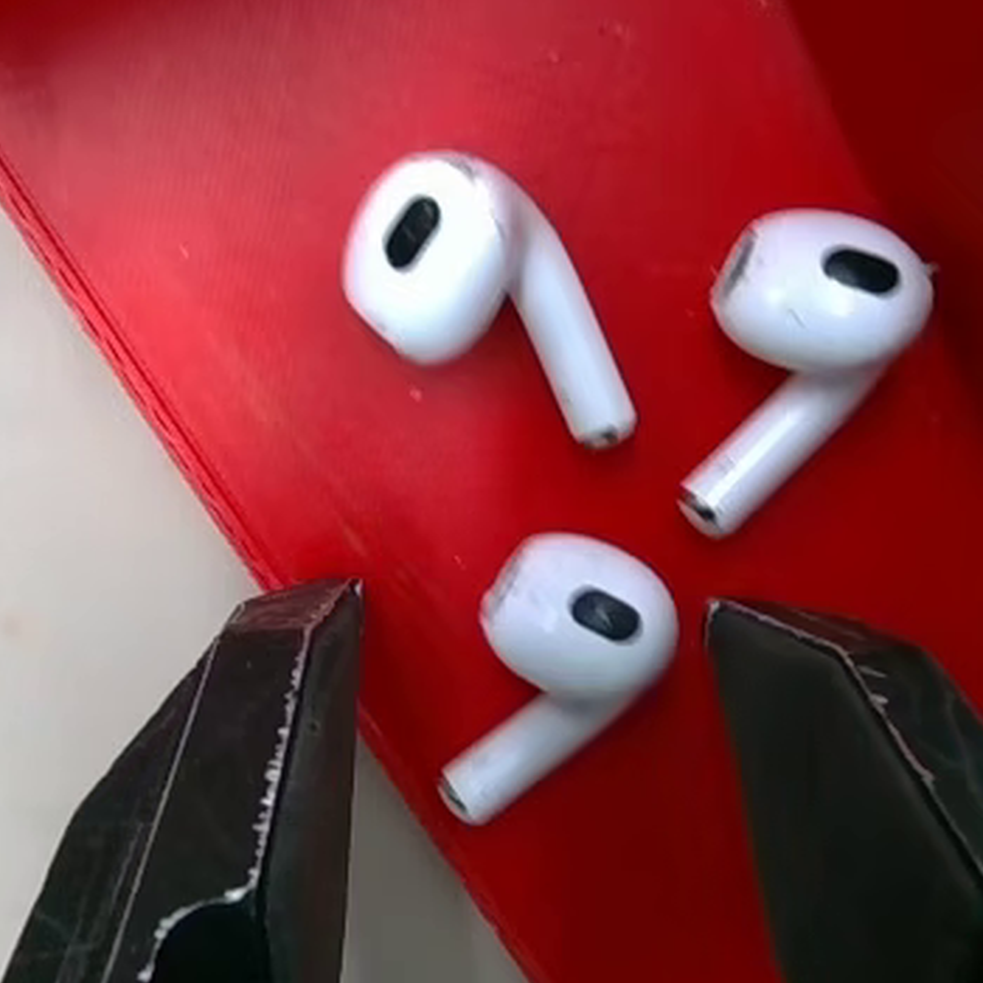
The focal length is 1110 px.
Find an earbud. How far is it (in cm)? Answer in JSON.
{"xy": [450, 240], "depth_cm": 9.2}
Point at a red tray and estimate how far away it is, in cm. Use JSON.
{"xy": [175, 71], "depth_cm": 9.9}
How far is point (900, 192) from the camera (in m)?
0.100
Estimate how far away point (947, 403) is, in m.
0.108
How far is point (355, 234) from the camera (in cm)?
9.6
